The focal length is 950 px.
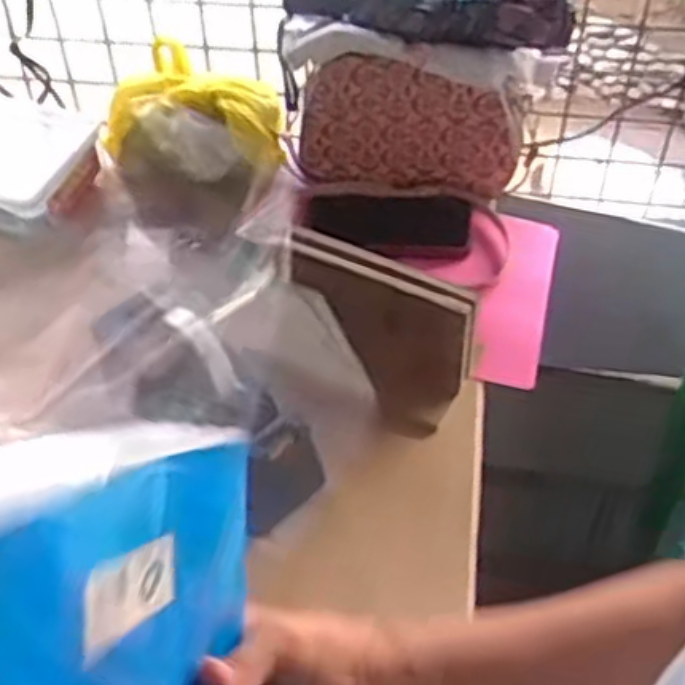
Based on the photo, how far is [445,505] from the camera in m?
0.835

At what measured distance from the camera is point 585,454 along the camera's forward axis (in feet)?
4.723

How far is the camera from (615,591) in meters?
0.482

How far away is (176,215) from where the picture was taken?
1.097m

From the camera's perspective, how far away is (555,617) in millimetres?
477

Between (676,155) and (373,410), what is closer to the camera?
(373,410)

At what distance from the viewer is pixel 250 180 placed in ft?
3.431

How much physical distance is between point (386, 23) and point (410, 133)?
11.8cm

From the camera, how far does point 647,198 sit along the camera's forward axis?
3.864ft

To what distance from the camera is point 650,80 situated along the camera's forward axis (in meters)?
1.045

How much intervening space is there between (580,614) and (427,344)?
1.106ft

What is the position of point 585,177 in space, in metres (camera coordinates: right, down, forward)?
(0.292, -0.199, 1.158)

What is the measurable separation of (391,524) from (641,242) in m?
0.550

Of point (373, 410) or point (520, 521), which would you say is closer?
point (373, 410)

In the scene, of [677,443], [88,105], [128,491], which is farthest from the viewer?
[677,443]

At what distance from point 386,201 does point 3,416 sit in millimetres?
467

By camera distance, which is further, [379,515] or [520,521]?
[520,521]

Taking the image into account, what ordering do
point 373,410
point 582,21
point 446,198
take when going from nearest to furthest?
1. point 373,410
2. point 582,21
3. point 446,198

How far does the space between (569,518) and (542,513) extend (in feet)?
0.136

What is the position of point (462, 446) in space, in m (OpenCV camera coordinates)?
(0.104, 0.090, 0.838)

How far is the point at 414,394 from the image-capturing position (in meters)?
0.804

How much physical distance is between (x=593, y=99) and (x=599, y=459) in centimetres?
59.2

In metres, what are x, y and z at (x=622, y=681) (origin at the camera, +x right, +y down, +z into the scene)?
(0.130, 0.157, 0.458)
